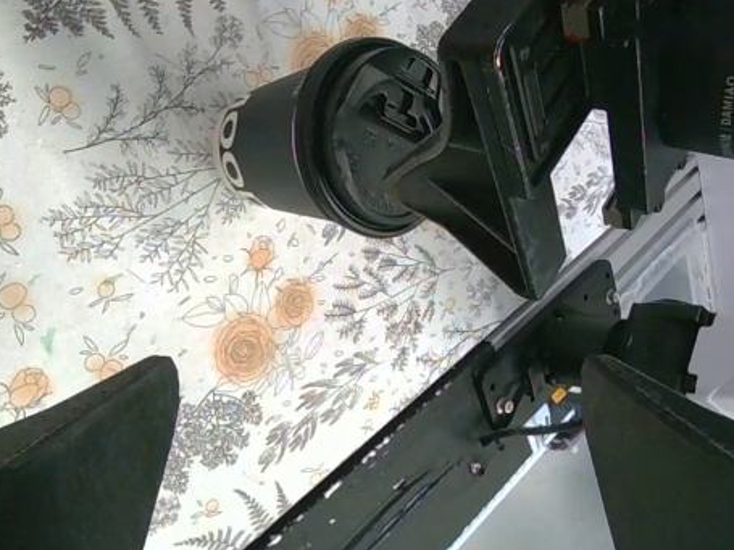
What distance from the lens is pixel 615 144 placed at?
0.197m

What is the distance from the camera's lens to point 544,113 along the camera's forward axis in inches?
7.00

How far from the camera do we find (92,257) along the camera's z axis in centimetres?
34.5

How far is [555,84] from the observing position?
0.178 metres

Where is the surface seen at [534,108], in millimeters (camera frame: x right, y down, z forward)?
(42, -42, 173)

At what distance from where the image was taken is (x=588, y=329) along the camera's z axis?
0.555 metres

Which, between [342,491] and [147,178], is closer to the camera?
[147,178]

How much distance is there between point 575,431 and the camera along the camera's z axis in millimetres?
642

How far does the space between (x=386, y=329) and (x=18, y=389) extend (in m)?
0.231

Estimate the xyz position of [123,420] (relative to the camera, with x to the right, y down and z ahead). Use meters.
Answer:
(-0.041, 0.025, 0.119)

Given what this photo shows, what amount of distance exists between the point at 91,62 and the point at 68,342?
0.136 metres

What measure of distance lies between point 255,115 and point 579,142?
0.374 m

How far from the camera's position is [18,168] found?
12.60 inches

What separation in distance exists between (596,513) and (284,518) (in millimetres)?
378

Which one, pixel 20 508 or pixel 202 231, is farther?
pixel 202 231

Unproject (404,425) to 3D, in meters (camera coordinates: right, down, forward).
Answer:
(0.027, 0.107, 0.493)

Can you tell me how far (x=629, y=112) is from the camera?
0.602 feet

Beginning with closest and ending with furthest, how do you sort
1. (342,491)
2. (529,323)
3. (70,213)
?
(70,213)
(342,491)
(529,323)

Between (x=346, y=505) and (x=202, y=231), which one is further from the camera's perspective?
(x=346, y=505)

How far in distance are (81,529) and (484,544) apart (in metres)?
0.515

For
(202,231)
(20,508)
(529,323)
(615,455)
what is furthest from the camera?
(529,323)

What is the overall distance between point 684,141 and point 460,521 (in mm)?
415

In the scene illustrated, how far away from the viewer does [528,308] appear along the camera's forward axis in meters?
0.579
